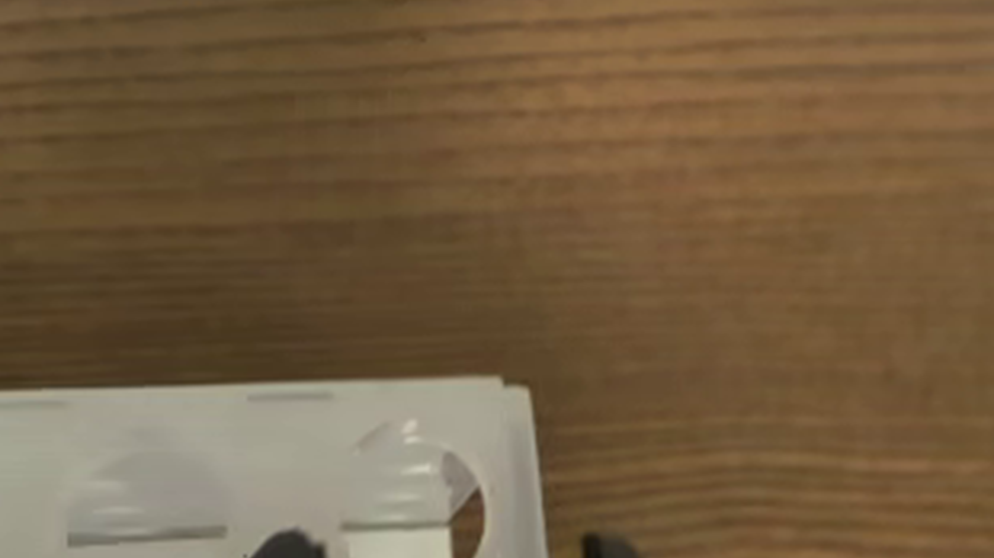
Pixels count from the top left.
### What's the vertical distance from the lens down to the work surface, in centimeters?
~21.5cm

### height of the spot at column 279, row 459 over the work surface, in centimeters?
~9.2cm

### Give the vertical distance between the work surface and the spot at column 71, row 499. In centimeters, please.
~9.1cm

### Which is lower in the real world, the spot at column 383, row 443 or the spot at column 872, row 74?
the spot at column 872, row 74

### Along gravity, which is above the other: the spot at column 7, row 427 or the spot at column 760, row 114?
the spot at column 7, row 427

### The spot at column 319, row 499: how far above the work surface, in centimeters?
~9.1cm

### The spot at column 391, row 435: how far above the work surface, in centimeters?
~9.3cm

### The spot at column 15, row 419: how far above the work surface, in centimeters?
~9.2cm

